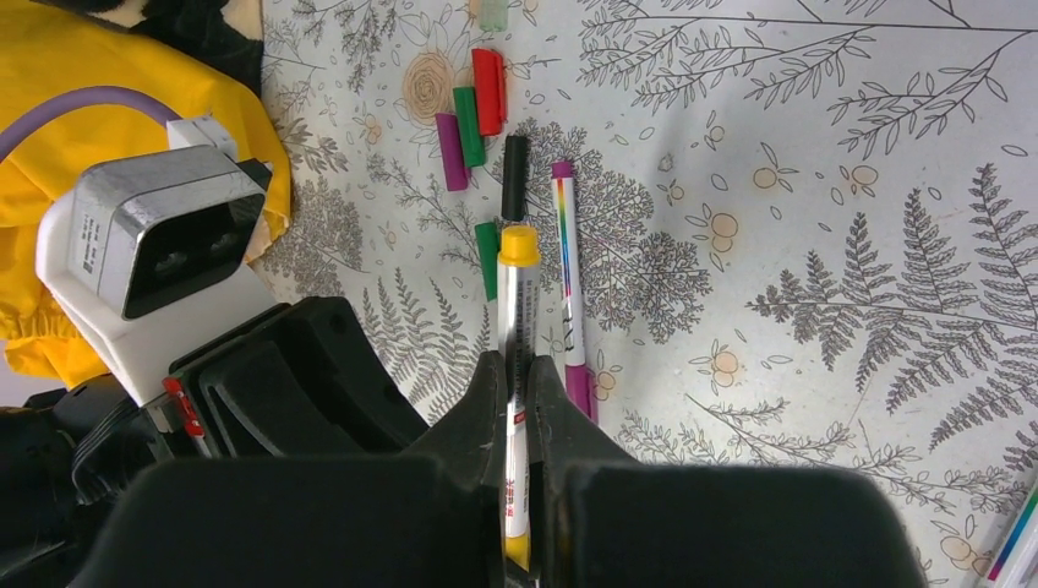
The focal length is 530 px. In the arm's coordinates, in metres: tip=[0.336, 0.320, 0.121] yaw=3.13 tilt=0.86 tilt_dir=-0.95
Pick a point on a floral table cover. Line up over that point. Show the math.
Floral table cover: pixel (795, 135)
Spot straight below the gripper: (666, 294)
Error right in the image ≈ 0.047 m
Error up in the image ≈ 0.068 m
Image right, in the arm's axes = (cos(yaw), sin(yaw)) = (cos(3.13), sin(3.13)) = (-1.000, 0.012)
Image up, in the arm's axes = (-sin(yaw), cos(yaw)) = (-0.012, -1.000)
Move = error right · image right + error up · image up = 0.047 · (-1.000, 0.012) + 0.068 · (-0.012, -1.000) = (-0.048, -0.067) m
Goal = tip + move = (0.336, 0.320) + (-0.048, -0.067) = (0.288, 0.253) m
Length of the move = √((-0.048)² + (-0.067)²) = 0.082 m
Lined up already (within 0.02 m)? 0.082 ≥ 0.02, so no
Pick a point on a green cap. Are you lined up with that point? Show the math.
Green cap: pixel (474, 153)
Spot straight below the gripper: (666, 294)
Error right in the image ≈ -0.103 m
Error up in the image ≈ 0.066 m
Image right, in the arm's axes = (cos(yaw), sin(yaw)) = (cos(3.13), sin(3.13)) = (-1.000, 0.012)
Image up, in the arm's axes = (-sin(yaw), cos(yaw)) = (-0.012, -1.000)
Move = error right · image right + error up · image up = -0.103 · (-1.000, 0.012) + 0.066 · (-0.012, -1.000) = (0.102, -0.067) m
Goal = tip + move = (0.336, 0.320) + (0.102, -0.067) = (0.438, 0.253) m
Length of the move = √(0.102² + (-0.067)²) = 0.122 m
Lined up (within 0.02 m)? 0.122 ≥ 0.02, so no
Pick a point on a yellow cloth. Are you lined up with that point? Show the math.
Yellow cloth: pixel (63, 55)
Spot straight below the gripper: (666, 294)
Error right in the image ≈ -0.406 m
Error up in the image ≈ 0.139 m
Image right, in the arm's axes = (cos(yaw), sin(yaw)) = (cos(3.13), sin(3.13)) = (-1.000, 0.012)
Image up, in the arm's axes = (-sin(yaw), cos(yaw)) = (-0.012, -1.000)
Move = error right · image right + error up · image up = -0.406 · (-1.000, 0.012) + 0.139 · (-0.012, -1.000) = (0.404, -0.144) m
Goal = tip + move = (0.336, 0.320) + (0.404, -0.144) = (0.740, 0.176) m
Length of the move = √(0.404² + (-0.144)²) = 0.429 m
Lined up (within 0.02 m)? 0.429 ≥ 0.02, so no
